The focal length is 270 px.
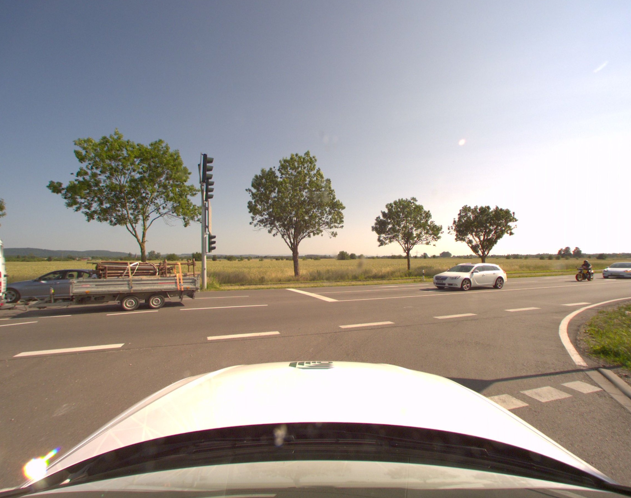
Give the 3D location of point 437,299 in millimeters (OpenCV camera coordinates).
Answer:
(5120, 2089, 11380)

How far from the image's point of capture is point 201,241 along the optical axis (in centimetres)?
1674

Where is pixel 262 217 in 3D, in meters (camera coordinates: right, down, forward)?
(-5.07, -2.98, 25.47)

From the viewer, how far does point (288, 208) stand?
24.4 meters

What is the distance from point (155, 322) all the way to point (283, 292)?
26.9 feet

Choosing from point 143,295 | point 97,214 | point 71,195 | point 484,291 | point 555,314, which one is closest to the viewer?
point 555,314

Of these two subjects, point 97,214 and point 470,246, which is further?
point 470,246

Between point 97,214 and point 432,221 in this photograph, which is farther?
point 432,221

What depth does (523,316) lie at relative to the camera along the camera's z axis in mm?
7699

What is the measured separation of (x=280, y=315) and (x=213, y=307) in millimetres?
3078

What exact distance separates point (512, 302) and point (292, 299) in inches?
338

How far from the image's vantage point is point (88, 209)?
73.0 feet

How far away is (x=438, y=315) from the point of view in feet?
25.6

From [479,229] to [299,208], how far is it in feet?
91.2

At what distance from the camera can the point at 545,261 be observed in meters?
59.1

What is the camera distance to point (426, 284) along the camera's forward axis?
776 inches

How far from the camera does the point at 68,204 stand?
1958cm

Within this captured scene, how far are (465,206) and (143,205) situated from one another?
38954mm

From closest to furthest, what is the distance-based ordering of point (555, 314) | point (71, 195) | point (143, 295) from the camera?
point (555, 314) → point (143, 295) → point (71, 195)

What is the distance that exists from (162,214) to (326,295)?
17173 millimetres

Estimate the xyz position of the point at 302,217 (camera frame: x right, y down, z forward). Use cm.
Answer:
(-131, -312, 2674)

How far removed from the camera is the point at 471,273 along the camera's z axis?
594 inches
